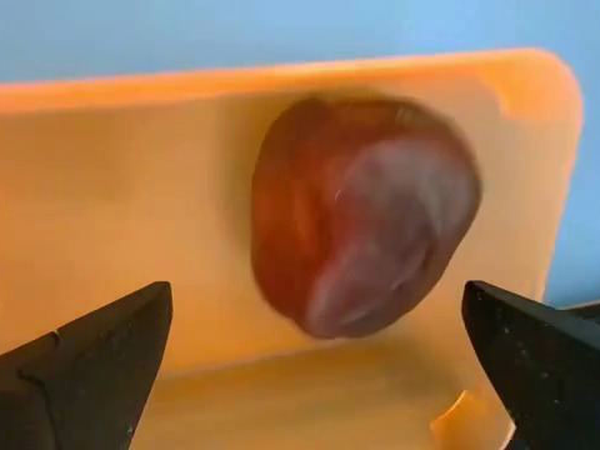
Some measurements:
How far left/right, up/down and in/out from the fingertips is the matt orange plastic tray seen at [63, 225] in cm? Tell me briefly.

8.5 centimeters left, 0.7 centimeters up and 3.4 centimeters forward, relative to the hand.

